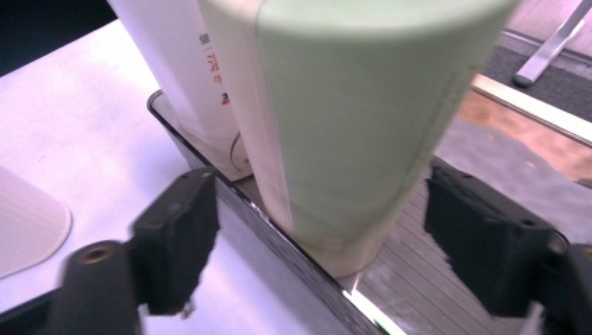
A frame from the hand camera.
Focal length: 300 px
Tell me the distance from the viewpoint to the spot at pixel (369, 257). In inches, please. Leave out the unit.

7.8

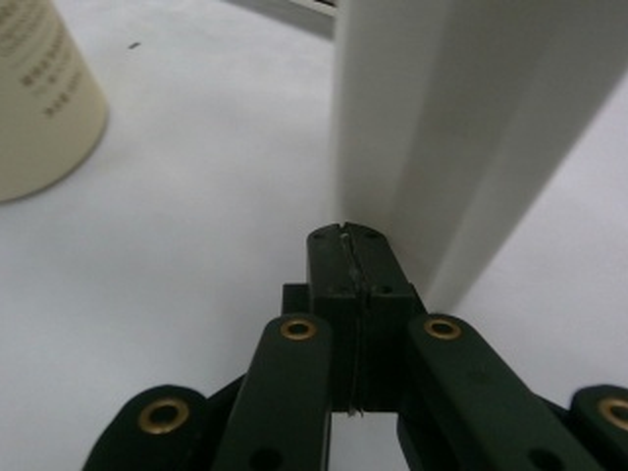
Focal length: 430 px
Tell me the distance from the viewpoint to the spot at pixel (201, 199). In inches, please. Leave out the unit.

6.3

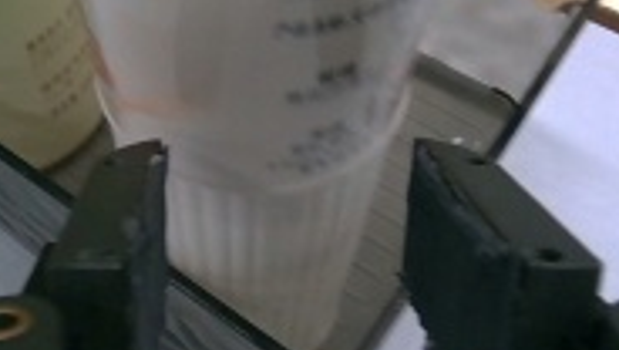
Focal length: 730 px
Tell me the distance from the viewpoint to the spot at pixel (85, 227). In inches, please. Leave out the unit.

3.1

